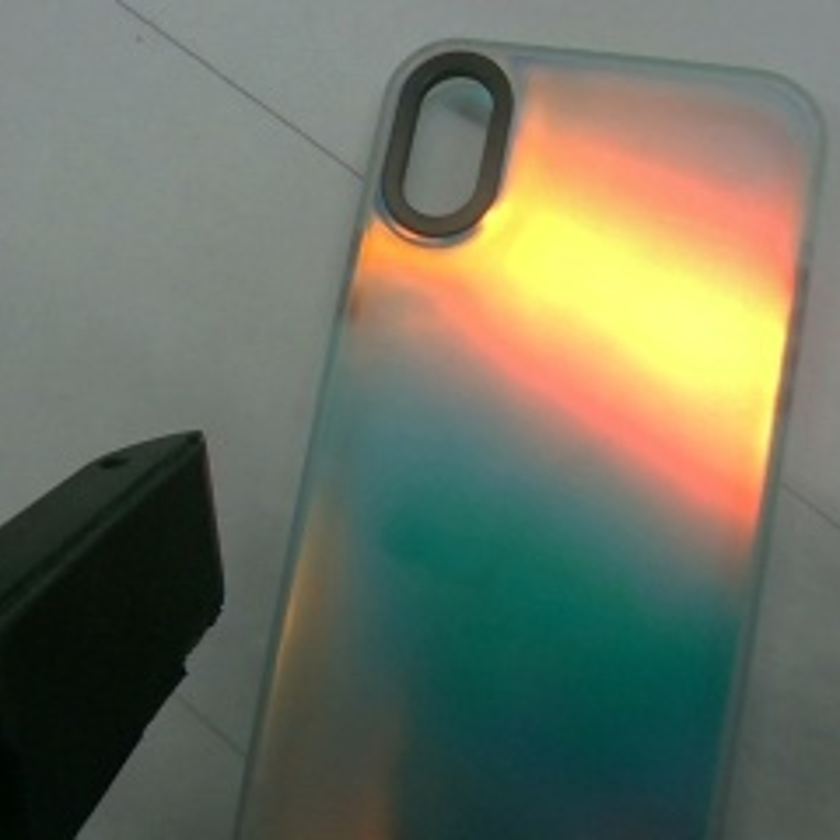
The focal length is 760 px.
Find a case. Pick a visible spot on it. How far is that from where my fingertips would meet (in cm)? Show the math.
Where the fingertips would meet: pixel (580, 463), depth: about 11.2 cm
Case: pixel (568, 526), depth: about 12.5 cm
Ahead = object depth - fingertip depth = 12.5 - 11.2 = 1.3 cm
Right of the fingertips: about -0.1 cm
Down from the fingertips: about 1.1 cm
Distance = sqrt(ahead^2 + right^2 + down^2) = sqrt(1.3^2 + (-0.1)^2 + 1.1^2) = 1.7 cm
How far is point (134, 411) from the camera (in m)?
0.137
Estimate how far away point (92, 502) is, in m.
0.069
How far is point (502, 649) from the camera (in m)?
0.124
